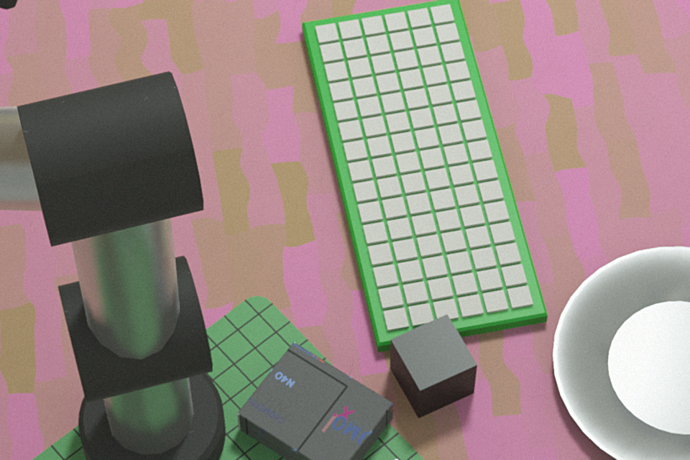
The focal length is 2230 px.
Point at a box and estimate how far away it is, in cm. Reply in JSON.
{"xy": [314, 410], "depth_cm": 161.0}
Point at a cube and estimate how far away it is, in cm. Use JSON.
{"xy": [433, 366], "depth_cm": 160.7}
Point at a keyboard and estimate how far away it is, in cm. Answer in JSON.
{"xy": [421, 172], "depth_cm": 172.9}
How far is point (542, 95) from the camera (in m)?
1.78
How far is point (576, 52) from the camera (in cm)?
180.3
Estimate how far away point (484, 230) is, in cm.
169.9
